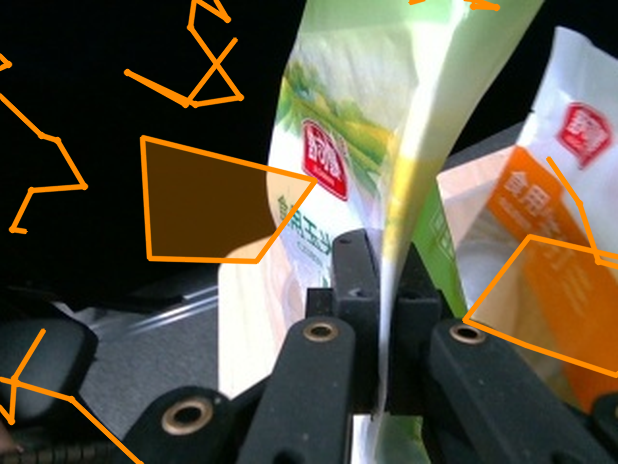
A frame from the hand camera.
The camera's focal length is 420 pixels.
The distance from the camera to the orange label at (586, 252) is 0.159 metres.
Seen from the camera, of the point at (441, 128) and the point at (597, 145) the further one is the point at (597, 145).
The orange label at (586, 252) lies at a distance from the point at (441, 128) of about 0.124 metres.
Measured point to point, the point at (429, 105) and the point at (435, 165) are 0.011 metres apart.
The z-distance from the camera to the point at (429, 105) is 0.071 metres.
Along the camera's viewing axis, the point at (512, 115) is 1.126 metres out.
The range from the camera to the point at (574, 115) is 0.183 metres.
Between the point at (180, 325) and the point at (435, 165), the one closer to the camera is the point at (435, 165).
